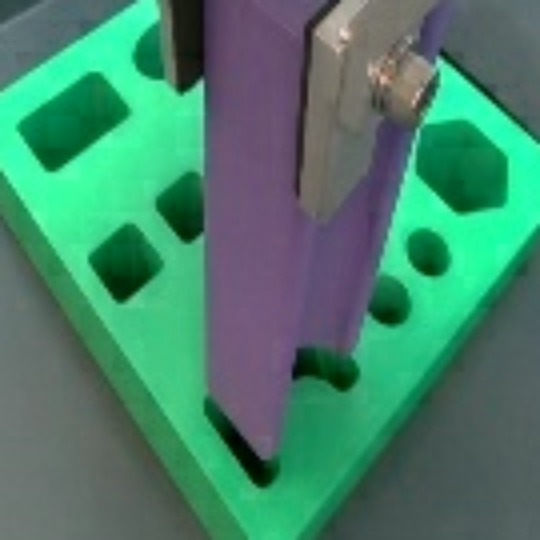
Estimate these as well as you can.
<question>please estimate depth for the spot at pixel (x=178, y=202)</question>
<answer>approximately 12.6in</answer>
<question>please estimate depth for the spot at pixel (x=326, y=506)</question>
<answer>approximately 9.9in</answer>
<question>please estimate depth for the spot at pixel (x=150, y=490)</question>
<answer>approximately 11.4in</answer>
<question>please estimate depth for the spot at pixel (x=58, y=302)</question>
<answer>approximately 12.6in</answer>
